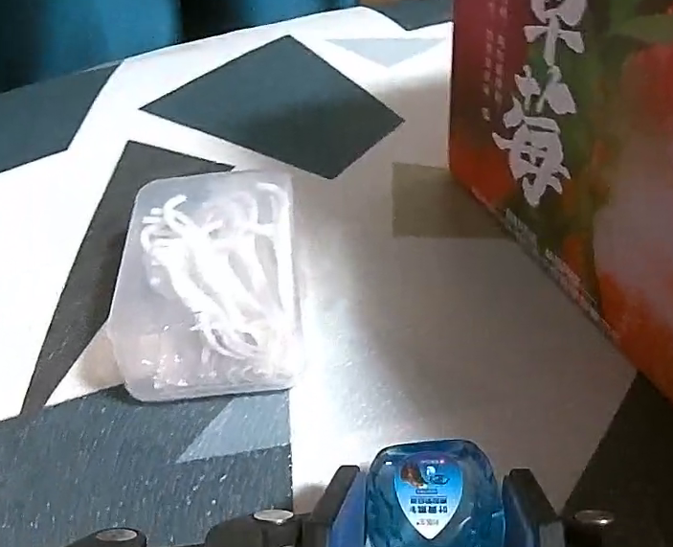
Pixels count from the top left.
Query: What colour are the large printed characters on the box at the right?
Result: White or pale silver
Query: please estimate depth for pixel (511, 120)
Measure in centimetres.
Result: 22.1 centimeters
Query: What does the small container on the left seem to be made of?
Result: It seems to be made of translucent plastic.
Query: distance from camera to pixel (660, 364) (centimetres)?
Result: 18.2 centimeters
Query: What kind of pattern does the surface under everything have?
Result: It has a geometric pattern of dark, white and grey angular shapes.
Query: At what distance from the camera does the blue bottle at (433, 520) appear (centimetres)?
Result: 13.1 centimeters
